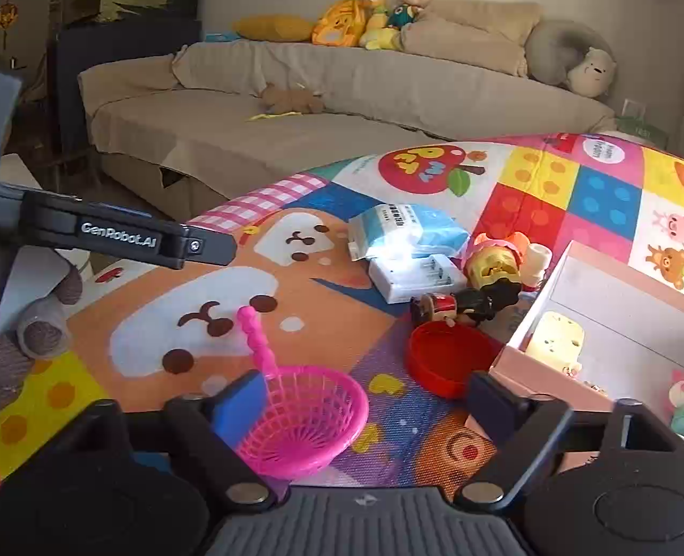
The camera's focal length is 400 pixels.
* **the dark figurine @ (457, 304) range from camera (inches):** 12
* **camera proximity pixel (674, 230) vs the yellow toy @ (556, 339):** yellow toy @ (556, 339)
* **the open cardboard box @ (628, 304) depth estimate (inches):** 12
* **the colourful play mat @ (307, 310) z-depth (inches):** 12
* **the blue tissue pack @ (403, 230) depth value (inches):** 14
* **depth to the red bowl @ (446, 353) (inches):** 11
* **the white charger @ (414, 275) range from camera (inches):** 14
